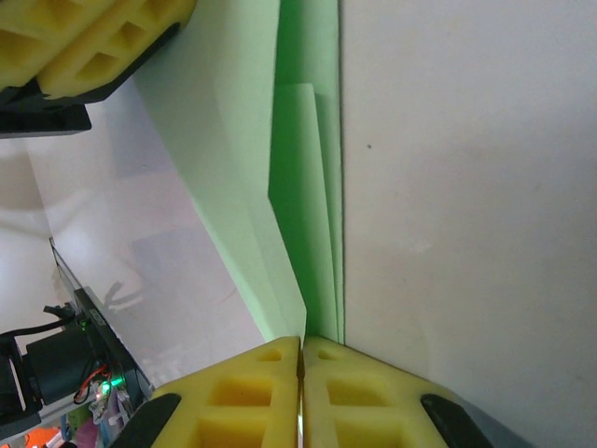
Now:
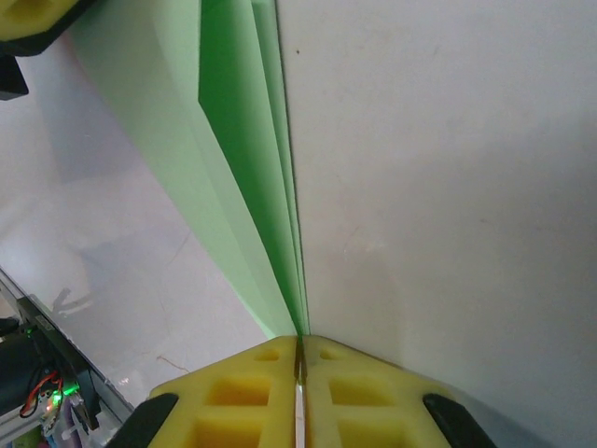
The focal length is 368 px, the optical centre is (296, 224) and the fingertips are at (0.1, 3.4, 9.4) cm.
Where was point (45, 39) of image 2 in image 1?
[110, 88]
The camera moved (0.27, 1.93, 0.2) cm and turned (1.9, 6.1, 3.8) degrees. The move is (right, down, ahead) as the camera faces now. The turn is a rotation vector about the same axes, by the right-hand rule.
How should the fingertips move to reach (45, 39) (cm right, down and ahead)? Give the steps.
Match in image 1: (110, 88)
Lens distortion: small
Without the rotation = (110, 88) rotated by (-1.9, -6.1, -3.8) degrees = (51, 108)
Parallax in y = 108 - 39 = 69 px
Pixels from centre = 108 - 224 = -116 px
Depth = (focal length * move down - pixels from centre * move ahead) / parallax = (368 * 1.93 - (-116) * 0.2) / 69 = (710.24 - (-23.2)) / 69 = 733.44 / 69 = 10.6 cm
Right of the camera = (x - centre x) * depth / focal length = (45 - 296) * 10.6 / 368 = -7.2 cm
Down from the camera = (y - centre y) * depth / focal length = (39 - 224) * 10.6 / 368 = -5.3 cm
Offset = (right, down, depth) - fingertips = (-7.2, -5.3, 10.6) - (0.1, 3.4, 9.4) = (-7.3, -8.7, 1.2) cm
Between the fingers? no
